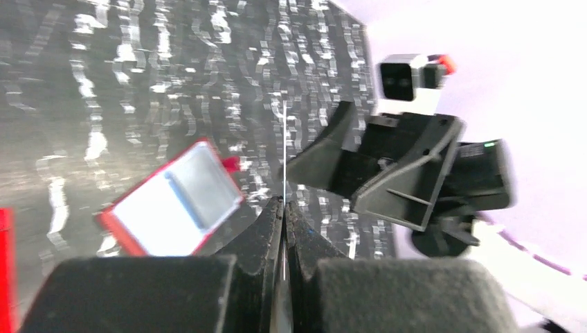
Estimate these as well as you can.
1. What's the distance from my viewpoint to point (413, 291)? A rough figure will do. Use a full sentence.
From the look of it, point (413, 291) is 3 cm from the camera.
2. Between point (439, 110) and point (503, 31), how far is it? A rough figure will do. Use a full sentence.
A straight line from point (503, 31) to point (439, 110) would be 21 cm long.
3. Compared with point (503, 31), is point (275, 243) closer to the camera?
yes
4. Which is at less depth: point (403, 189) or point (439, 110)? Use a full sentence.
Weighing point (403, 189) against point (439, 110) for camera distance, the nearer is point (403, 189).
5. Depth reading at point (547, 36)? A rough figure will do. Use a full sentence.
In this image, the depth of point (547, 36) is roughly 63 cm.
6. Depth of point (536, 209) from the viewer? A rough figure will do. Tell me briefly.
Measured from the camera, point (536, 209) is 65 cm away.
7. Please give distance of point (275, 243) from point (547, 36). A rough figure will do. Use a full sentence.
The direct distance between point (275, 243) and point (547, 36) works out to 83 cm.
